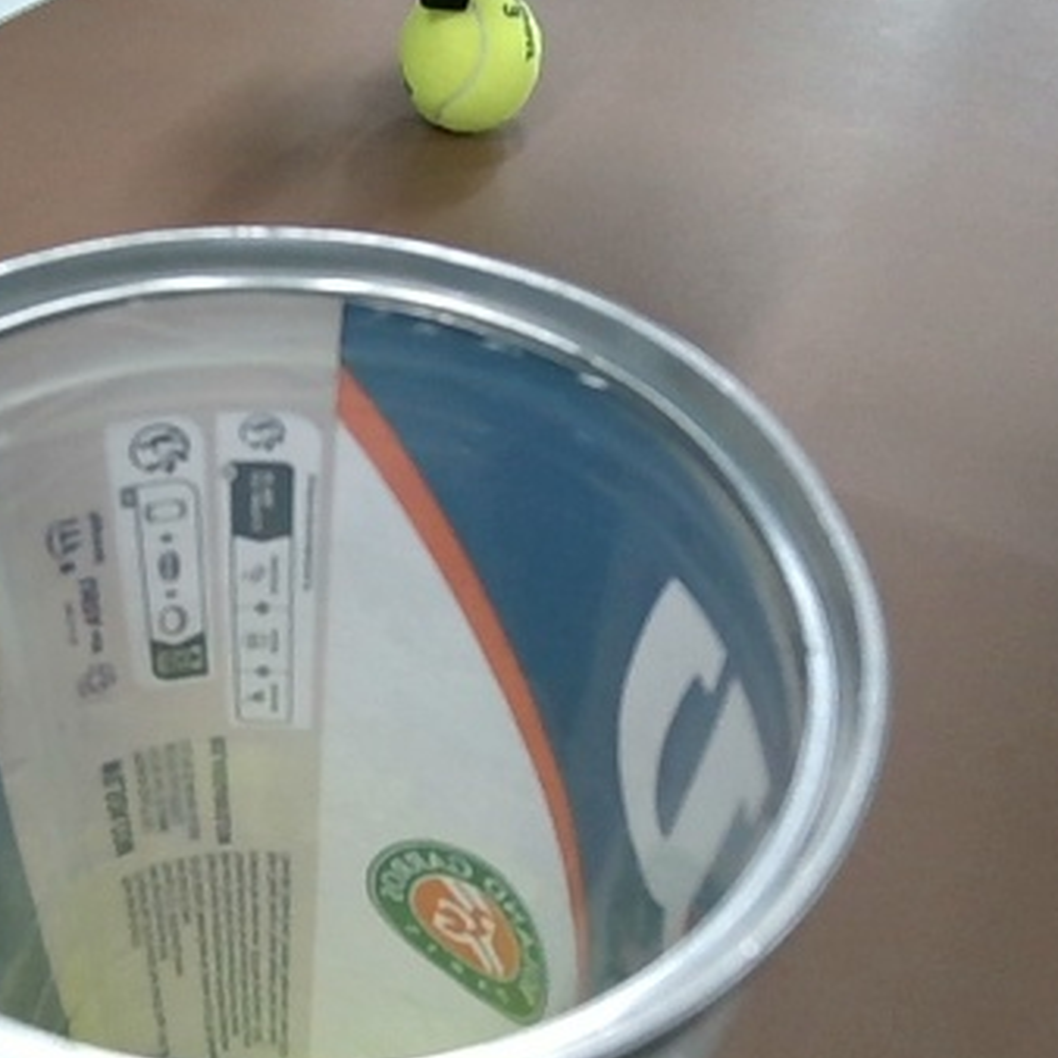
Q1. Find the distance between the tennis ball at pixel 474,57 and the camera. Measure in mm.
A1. Approx. 549 millimetres.

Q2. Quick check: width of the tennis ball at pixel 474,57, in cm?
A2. Approx. 6.3 centimetres.

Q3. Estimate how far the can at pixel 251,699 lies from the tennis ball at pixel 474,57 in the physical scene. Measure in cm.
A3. Approx. 47.1 centimetres.

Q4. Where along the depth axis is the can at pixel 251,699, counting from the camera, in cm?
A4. Approx. 17.1 centimetres.

